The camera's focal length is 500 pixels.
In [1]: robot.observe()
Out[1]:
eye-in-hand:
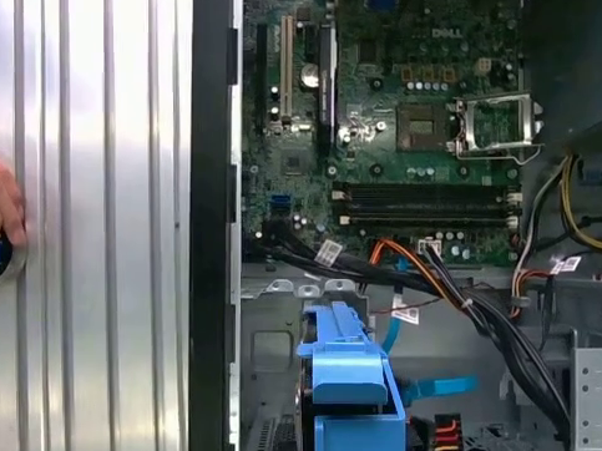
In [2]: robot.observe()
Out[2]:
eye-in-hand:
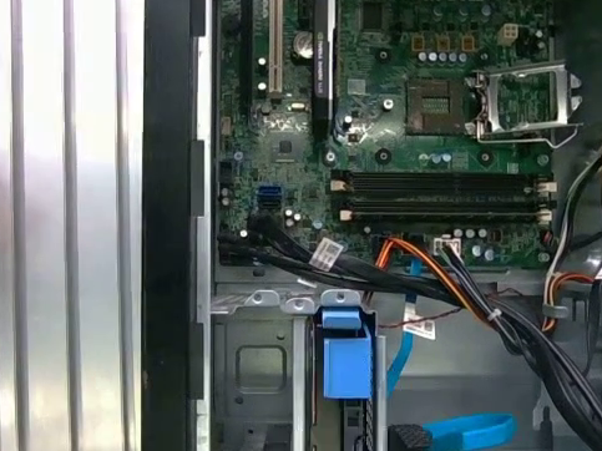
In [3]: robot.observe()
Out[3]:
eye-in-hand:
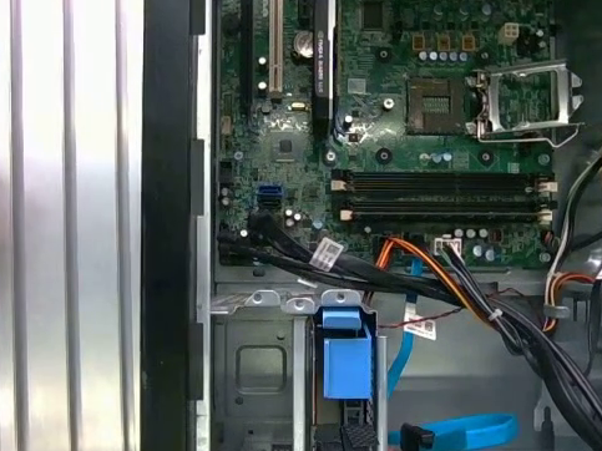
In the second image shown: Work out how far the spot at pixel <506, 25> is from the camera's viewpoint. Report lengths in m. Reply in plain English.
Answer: Looks like 0.359 meters.
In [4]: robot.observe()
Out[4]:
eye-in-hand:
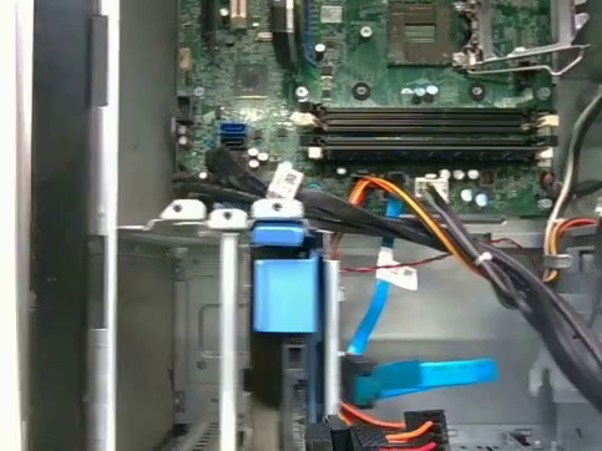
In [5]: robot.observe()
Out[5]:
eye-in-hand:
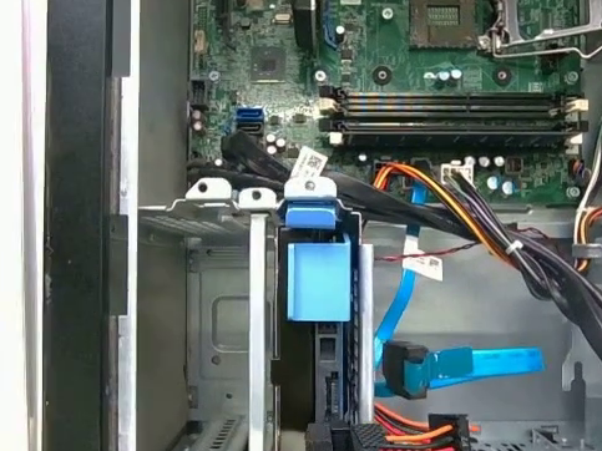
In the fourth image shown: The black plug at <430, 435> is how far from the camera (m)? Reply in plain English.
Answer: Depth: 0.178 meters.
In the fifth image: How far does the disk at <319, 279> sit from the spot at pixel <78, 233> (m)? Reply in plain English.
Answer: About 0.077 meters, straight-line.
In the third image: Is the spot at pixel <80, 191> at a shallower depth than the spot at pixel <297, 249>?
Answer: no
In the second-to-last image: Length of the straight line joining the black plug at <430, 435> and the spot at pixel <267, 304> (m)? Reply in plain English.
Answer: Approximately 0.078 meters.
